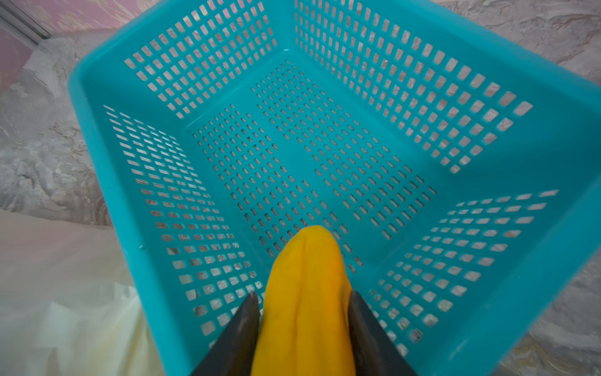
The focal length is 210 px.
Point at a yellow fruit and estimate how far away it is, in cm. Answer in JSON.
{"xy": [303, 342], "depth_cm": 7.3}
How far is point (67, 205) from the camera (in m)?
0.284
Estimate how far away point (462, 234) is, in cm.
14.7
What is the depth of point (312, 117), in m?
0.261
